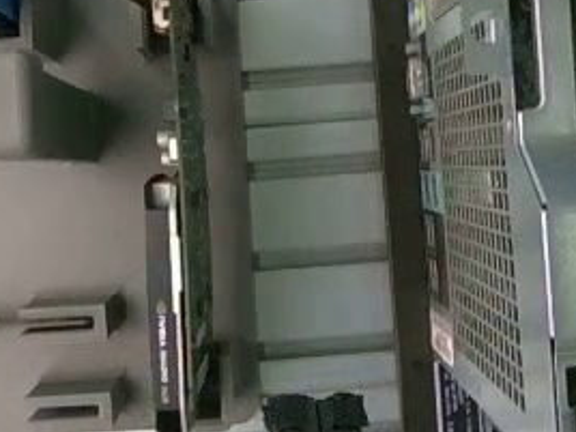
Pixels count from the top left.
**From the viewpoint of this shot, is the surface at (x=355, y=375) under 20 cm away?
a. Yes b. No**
b

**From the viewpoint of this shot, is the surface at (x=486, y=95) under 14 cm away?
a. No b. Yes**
a

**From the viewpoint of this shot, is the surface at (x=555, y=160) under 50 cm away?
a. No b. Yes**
b

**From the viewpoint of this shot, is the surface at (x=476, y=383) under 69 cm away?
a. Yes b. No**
a

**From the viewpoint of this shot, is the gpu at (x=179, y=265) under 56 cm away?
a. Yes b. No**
a

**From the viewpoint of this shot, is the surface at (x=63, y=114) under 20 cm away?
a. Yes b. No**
b

